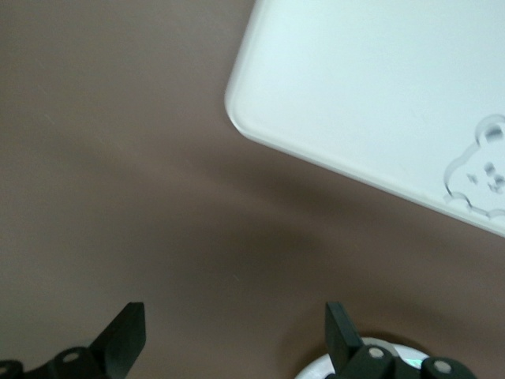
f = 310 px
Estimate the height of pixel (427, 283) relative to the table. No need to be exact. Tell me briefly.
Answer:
It's 0 mm up.
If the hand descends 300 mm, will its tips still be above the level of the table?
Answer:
no
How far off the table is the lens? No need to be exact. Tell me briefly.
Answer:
The camera is at 331 mm.
